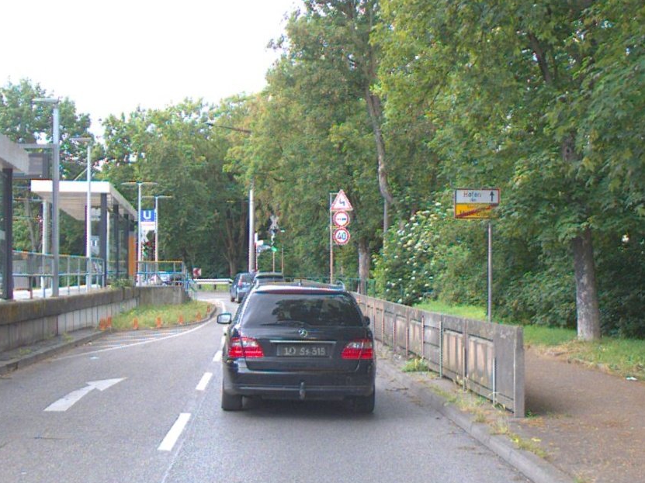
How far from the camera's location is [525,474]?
1015 cm

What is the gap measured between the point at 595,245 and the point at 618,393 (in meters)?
10.1

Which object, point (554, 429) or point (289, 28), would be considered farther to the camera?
point (289, 28)

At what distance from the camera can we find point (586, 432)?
11.8m

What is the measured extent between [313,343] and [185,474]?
3.49 metres

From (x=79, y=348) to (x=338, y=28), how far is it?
933 inches

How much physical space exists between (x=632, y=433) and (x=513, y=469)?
5.82 ft

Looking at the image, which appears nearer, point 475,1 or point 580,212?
point 475,1

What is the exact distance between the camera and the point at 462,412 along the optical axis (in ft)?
45.5

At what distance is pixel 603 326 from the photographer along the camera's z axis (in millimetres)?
22748

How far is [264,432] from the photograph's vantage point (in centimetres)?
1260

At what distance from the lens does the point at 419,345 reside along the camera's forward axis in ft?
71.4

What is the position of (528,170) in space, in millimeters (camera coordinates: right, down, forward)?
(3665, -1213, 22420)

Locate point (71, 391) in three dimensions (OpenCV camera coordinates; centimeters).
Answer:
(-335, 192, 1665)

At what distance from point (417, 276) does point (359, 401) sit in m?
31.8

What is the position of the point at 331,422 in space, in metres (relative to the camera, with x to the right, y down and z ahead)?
(0.10, 1.90, 13.68)

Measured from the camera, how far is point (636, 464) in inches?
388

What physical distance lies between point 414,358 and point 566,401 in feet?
26.7

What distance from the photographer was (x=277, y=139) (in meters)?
68.7

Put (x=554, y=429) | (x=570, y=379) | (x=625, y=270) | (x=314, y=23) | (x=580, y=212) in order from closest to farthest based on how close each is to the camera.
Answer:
(x=554, y=429) < (x=570, y=379) < (x=580, y=212) < (x=625, y=270) < (x=314, y=23)

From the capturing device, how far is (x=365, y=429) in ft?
43.3

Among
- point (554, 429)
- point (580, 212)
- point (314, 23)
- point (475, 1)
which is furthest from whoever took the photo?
point (314, 23)

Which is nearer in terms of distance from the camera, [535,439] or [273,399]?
[535,439]
